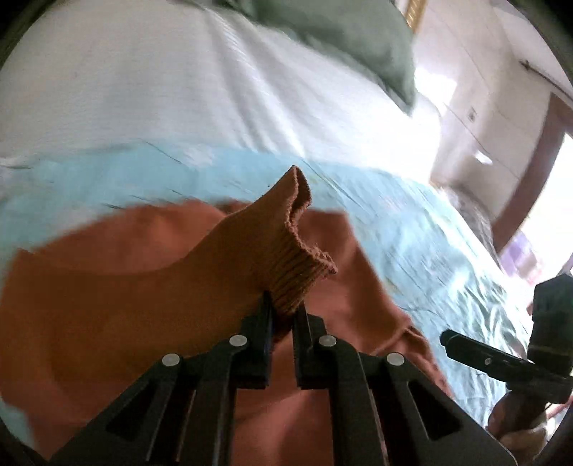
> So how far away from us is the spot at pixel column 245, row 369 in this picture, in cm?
6.5 centimeters
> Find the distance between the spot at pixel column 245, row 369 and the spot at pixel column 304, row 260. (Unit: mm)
54 millimeters
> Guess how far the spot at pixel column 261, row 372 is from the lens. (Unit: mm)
63 millimeters
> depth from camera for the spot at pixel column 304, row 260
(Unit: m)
0.100 meters
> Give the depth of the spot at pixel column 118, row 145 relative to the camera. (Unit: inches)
11.5 inches
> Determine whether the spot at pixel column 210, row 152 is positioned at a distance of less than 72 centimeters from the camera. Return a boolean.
true
